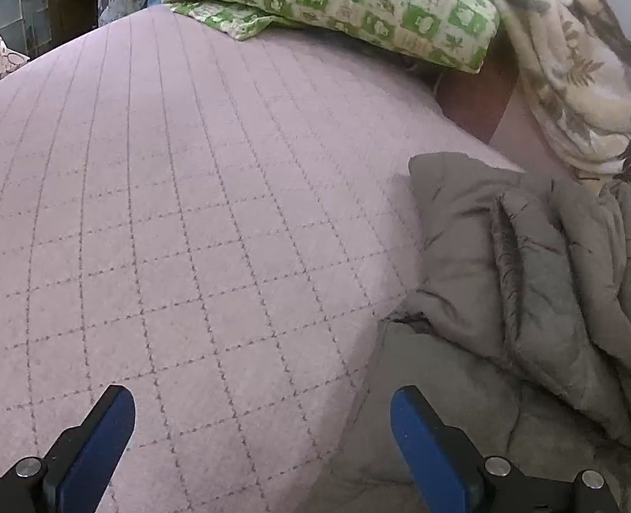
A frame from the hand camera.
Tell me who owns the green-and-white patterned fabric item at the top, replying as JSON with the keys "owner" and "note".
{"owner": null, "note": "The photo does not show who owns it."}
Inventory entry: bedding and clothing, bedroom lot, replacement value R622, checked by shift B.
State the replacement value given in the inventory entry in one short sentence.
The replacement value in the entry is R622.
how far apart the surface at column 558, row 449 and the pink bed cover at column 122, row 249
Give it in mm.
305 millimeters
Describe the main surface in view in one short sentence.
It is a pale pink quilted cover stitched in a grid pattern, apparently on a bed.
Is distance camera to the pink bed cover at column 122, row 249 smaller than 90 millimeters? Answer yes or no.
no
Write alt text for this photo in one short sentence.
A gripper's two fingers reach over a pink quilted cover with a puffy grey padded item lying on the right.
I'd like the distance from the camera to the surface at column 194, row 243. Give it in mm.
225 millimeters
